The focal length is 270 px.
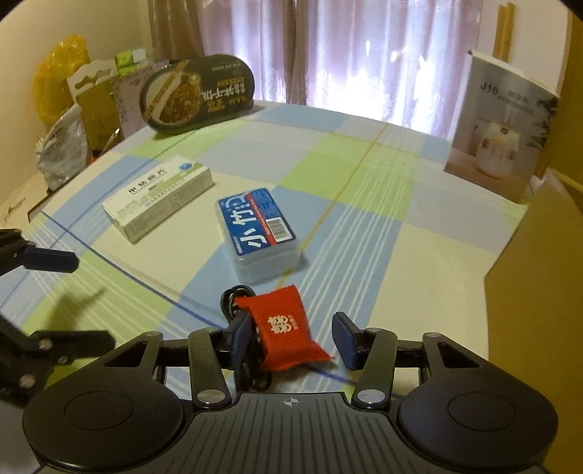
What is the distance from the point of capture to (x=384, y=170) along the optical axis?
336 mm

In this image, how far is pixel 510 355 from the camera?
0.134 meters

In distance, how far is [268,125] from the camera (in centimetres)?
43.2

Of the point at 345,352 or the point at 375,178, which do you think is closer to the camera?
the point at 345,352

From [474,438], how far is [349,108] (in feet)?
4.695

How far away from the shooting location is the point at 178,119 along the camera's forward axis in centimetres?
40.7

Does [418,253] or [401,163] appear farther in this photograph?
[401,163]

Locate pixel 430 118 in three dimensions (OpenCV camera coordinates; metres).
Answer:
(0.658, -0.628, 1.051)

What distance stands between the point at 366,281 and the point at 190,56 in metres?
1.753

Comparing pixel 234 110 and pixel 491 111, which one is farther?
pixel 234 110

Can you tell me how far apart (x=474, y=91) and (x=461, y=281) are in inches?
9.53

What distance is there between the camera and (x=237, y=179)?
32.2cm

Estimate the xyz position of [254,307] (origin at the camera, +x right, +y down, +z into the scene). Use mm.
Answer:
(-23, 36, 175)

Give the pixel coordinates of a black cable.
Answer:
(231, 296)

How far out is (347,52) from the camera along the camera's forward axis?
102.6 centimetres

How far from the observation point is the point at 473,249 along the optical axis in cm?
24.2

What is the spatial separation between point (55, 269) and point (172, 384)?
138mm

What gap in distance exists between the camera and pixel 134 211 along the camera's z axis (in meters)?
0.249
